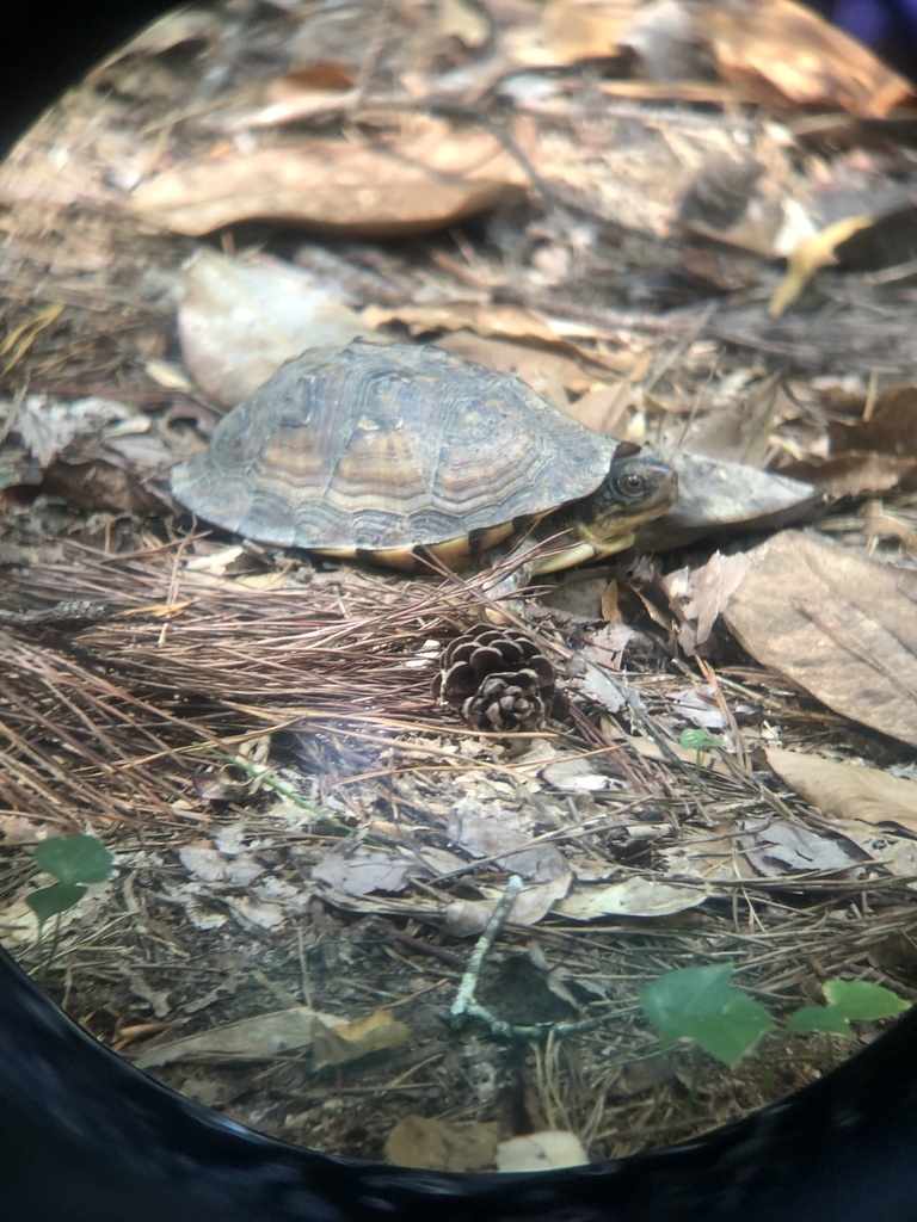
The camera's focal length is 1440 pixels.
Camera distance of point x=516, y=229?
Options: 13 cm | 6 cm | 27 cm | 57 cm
57 cm
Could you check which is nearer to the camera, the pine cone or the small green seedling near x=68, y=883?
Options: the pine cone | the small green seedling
the small green seedling
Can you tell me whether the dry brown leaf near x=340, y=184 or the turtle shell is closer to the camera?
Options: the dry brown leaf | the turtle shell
the turtle shell
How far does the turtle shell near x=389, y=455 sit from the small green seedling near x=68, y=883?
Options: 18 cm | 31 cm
18 cm
